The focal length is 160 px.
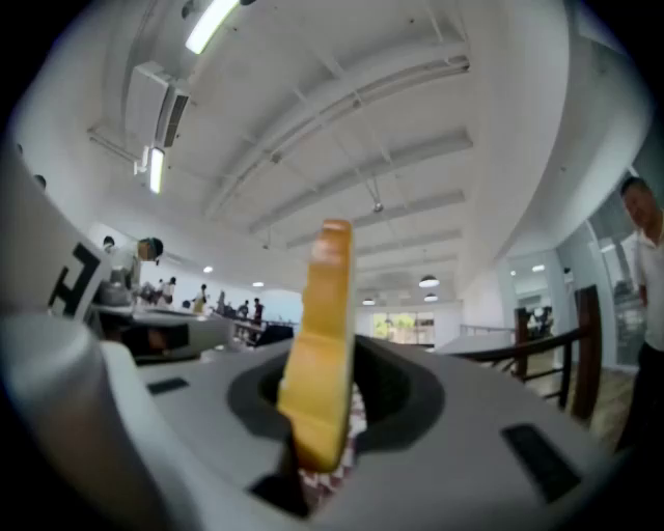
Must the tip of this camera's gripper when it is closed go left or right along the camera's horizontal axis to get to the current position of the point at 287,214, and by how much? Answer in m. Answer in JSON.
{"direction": "left", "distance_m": 1.119}

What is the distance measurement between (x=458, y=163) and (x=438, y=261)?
3.899 m

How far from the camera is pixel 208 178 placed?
2513 mm

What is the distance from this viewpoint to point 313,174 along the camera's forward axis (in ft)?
8.871

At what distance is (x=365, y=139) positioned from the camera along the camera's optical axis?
199.3cm

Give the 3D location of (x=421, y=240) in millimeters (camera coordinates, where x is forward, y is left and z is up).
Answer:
(4387, -2623, 666)

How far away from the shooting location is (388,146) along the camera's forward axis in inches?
81.06

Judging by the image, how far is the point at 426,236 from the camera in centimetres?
429.9

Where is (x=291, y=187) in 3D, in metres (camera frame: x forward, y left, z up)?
(2.983, 0.921, 1.546)

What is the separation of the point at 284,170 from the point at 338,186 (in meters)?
1.048

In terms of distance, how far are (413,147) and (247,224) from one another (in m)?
4.525

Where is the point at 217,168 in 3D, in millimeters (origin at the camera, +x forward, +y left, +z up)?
(2311, 2272, 1798)

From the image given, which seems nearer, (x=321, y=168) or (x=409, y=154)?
(x=409, y=154)

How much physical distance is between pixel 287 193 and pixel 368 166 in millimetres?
1769

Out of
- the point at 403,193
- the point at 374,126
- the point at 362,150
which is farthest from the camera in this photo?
the point at 403,193

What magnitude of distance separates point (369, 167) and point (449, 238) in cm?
323.2

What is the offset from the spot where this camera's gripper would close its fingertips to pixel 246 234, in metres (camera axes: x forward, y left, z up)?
(4.246, 2.713, 0.878)

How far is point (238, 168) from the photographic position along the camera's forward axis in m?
2.219

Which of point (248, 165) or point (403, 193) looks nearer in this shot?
point (248, 165)

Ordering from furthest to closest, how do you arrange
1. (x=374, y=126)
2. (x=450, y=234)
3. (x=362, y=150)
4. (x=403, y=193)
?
1. (x=450, y=234)
2. (x=403, y=193)
3. (x=362, y=150)
4. (x=374, y=126)

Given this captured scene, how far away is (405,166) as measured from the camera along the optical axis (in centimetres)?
214.4

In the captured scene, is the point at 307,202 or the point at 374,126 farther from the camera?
the point at 307,202

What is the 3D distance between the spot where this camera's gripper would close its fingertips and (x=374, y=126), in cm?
265.6

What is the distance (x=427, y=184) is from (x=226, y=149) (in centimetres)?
377.4

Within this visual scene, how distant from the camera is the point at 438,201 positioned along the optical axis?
9.776 feet

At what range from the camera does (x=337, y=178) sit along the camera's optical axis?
109.49 inches
